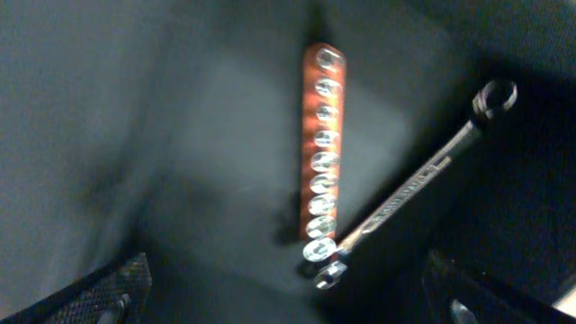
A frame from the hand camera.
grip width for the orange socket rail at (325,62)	21 mm
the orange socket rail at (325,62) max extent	111 mm
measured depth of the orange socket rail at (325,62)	143 mm
